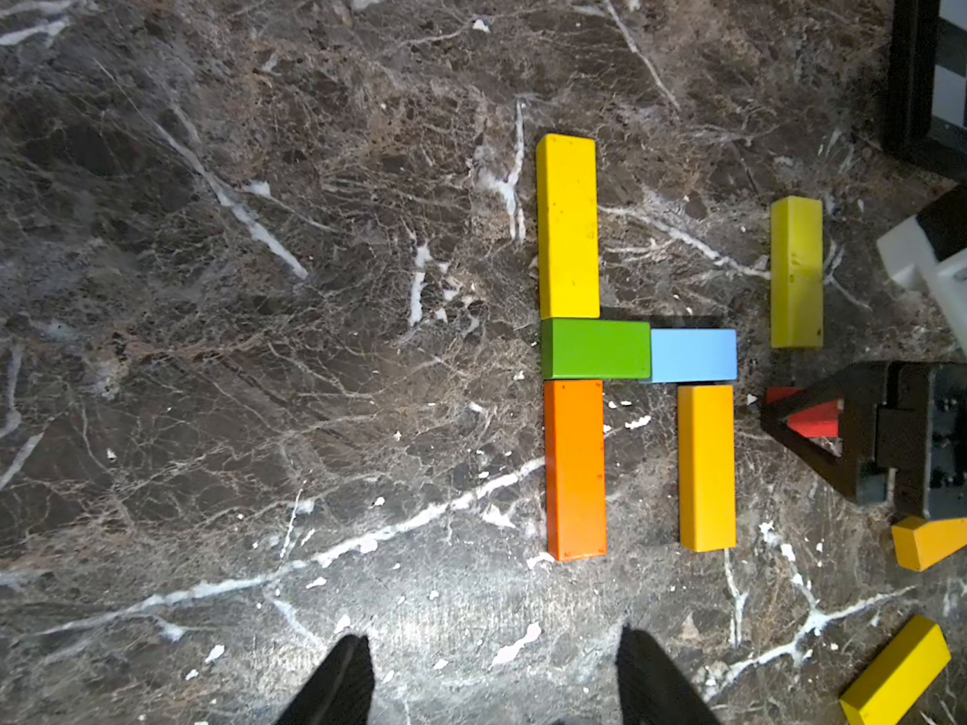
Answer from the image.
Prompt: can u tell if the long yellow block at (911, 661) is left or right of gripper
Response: right

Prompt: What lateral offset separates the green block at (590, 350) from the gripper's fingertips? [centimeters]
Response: 5.4 cm to the right

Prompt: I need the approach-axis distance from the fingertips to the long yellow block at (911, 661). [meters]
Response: approx. 0.146 m

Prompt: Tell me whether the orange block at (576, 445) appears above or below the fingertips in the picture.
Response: above

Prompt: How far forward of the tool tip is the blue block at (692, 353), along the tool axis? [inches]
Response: approx. 7.4 in

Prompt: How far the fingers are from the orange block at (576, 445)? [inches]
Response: approx. 6.4 in

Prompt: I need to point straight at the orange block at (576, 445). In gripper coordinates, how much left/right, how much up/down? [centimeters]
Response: 4.6 cm to the right and 5.1 cm down

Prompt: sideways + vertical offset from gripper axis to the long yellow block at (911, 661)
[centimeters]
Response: 29.2 cm to the right and 21.7 cm down

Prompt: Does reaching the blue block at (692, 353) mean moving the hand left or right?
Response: right

